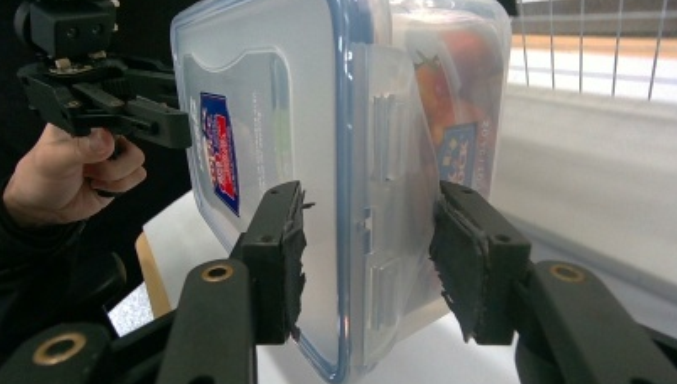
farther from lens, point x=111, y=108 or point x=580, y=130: Point x=580, y=130.
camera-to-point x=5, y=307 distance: 31.1 cm.
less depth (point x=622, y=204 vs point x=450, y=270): Point x=450, y=270.
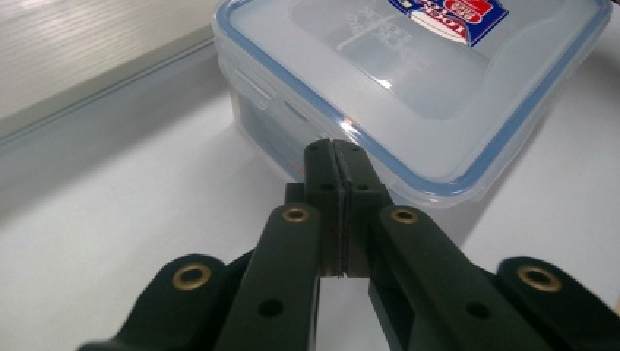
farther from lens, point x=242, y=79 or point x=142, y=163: Point x=142, y=163.
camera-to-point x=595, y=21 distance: 16.2 cm.
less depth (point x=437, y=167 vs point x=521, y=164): Point x=437, y=167.
